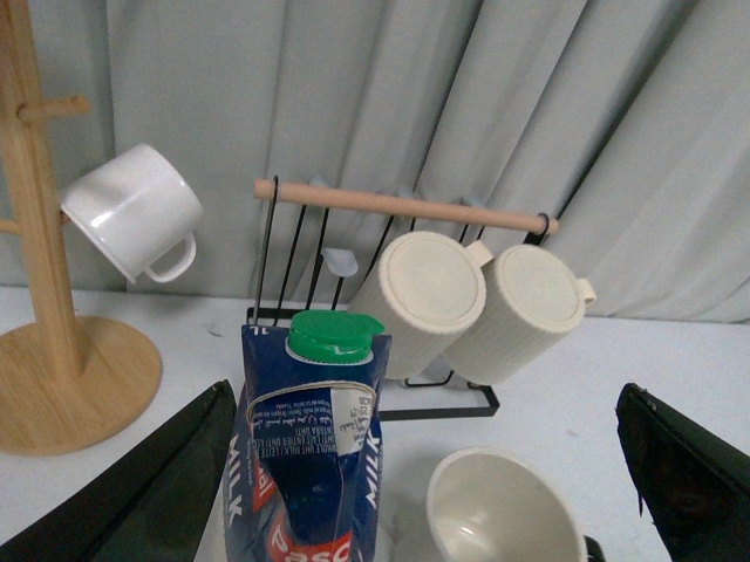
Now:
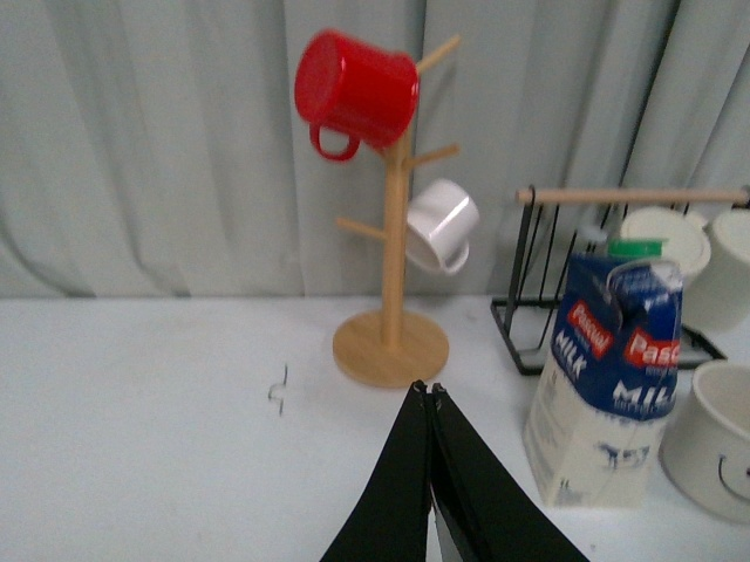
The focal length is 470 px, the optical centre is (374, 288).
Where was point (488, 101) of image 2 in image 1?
[221, 33]
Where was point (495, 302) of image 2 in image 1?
[249, 314]
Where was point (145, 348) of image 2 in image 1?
out of view
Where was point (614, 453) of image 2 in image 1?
out of view
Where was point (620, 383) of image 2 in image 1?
out of view
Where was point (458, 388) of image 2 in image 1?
hidden
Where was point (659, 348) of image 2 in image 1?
[308, 555]
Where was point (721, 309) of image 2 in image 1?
[493, 363]
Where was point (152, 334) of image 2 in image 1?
out of view
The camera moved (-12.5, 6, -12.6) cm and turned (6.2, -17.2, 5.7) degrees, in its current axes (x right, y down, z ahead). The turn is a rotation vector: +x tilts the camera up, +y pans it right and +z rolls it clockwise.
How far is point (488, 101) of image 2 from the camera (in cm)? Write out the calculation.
Match in image 1: (221, 33)
Lens distortion: small
Corrected for the turn = (221, 33) rotated by (-6.2, 17.2, -5.7) degrees = (351, 115)
Shift in x = 351 - 488 = -137 px
Pixels from centre = 351 - 374 = -23 px
Depth = (focal length * move right - pixels from centre * move ahead) / shift = (470 * (-12.5) - (-23) * (-12.6)) / (-137) = (-5875 - 289.8) / (-137) = -6164.8 / (-137) = 45.0 cm
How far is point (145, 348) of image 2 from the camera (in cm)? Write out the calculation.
Match in image 1: out of view, so can't triangulate
Depth ~ 50.9 cm
